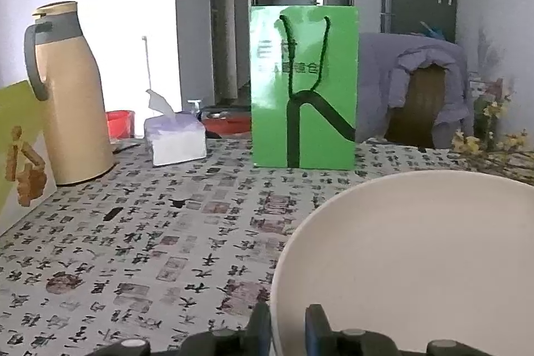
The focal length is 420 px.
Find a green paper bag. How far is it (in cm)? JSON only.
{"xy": [304, 49], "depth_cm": 63.3}
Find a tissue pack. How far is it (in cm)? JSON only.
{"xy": [174, 138], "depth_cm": 72.5}
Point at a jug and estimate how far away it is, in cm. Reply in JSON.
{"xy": [63, 72], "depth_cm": 59.7}
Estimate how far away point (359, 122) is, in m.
1.310
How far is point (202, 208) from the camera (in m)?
0.595
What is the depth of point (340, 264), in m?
0.201
